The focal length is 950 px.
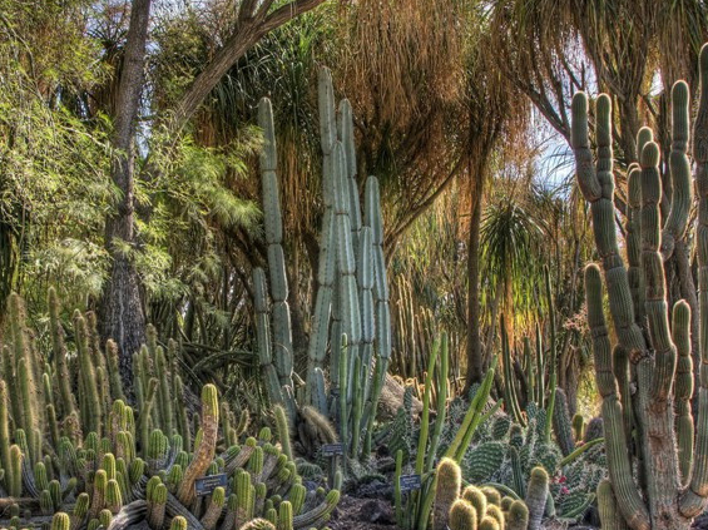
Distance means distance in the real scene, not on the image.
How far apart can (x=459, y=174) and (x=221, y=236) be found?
85.9 inches

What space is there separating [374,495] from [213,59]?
128 inches

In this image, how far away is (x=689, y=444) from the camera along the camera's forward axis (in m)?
3.65

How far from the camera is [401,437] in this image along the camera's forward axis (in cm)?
579

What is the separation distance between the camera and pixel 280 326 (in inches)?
256

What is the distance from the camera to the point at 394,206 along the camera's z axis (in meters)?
8.68

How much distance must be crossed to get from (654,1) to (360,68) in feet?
7.34

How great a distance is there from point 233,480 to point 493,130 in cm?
490

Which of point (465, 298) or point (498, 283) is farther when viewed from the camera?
point (465, 298)

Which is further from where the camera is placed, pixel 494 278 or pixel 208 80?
pixel 494 278

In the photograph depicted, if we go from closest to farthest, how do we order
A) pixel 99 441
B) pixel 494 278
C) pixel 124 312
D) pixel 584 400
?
pixel 99 441
pixel 124 312
pixel 494 278
pixel 584 400

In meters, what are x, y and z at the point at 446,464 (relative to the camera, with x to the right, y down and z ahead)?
(0.38, 0.83, 3.97)

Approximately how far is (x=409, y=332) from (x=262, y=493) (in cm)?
722

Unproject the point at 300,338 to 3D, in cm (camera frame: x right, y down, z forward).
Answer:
(-47, 64, 818)

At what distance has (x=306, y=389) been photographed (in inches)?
248

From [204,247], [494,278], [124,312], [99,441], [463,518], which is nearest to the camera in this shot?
[463,518]

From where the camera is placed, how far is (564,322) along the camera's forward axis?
11.6 metres

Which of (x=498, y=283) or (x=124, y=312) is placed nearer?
(x=124, y=312)

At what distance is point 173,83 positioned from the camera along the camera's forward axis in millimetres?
7267

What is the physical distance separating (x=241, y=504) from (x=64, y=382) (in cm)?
149

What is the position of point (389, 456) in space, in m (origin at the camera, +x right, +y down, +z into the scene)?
(0.22, 1.22, 6.04)

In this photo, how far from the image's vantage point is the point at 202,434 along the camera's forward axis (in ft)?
12.5

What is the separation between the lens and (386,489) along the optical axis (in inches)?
206
